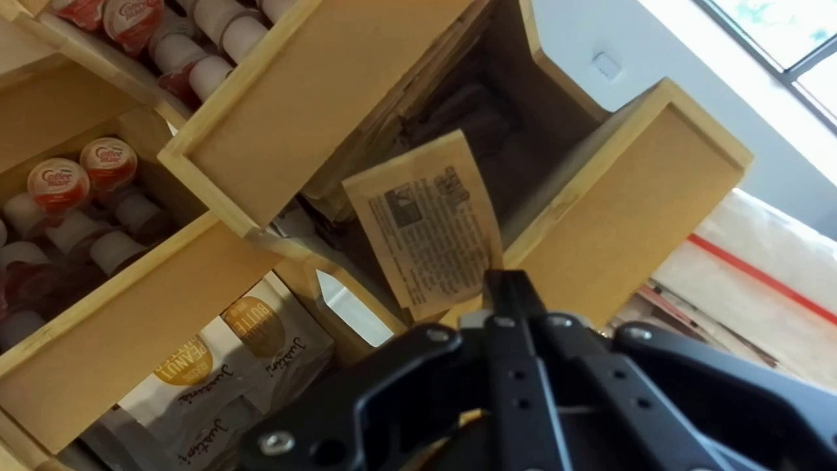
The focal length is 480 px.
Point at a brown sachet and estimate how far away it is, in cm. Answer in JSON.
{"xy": [431, 229], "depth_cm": 17.8}
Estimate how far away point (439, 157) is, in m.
0.172
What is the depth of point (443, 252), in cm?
18.0
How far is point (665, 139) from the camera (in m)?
0.196
